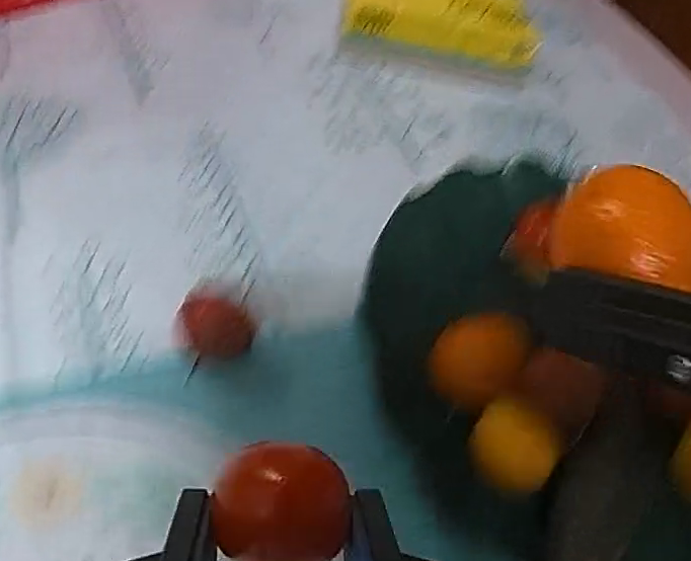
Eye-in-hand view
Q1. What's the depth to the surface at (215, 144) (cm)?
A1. 34.1

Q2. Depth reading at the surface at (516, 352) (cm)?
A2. 24.6

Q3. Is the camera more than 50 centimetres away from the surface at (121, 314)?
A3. No

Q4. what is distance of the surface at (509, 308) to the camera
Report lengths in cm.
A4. 30.1

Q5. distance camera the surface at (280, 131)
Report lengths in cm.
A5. 35.7

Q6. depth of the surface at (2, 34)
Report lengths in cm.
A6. 38.6

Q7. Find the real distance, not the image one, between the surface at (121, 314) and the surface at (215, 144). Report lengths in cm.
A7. 12.3

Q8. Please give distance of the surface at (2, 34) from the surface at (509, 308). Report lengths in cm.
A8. 39.3

